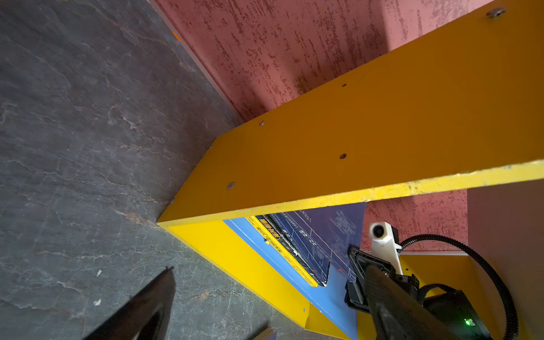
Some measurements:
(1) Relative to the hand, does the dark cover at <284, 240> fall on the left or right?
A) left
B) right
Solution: B) right
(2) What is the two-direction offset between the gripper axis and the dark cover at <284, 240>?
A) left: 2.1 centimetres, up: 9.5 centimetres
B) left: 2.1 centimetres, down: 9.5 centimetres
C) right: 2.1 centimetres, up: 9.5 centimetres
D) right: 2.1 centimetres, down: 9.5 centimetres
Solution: D) right: 2.1 centimetres, down: 9.5 centimetres
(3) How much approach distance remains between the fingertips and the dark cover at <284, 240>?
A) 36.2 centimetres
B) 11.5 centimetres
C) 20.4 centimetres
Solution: B) 11.5 centimetres
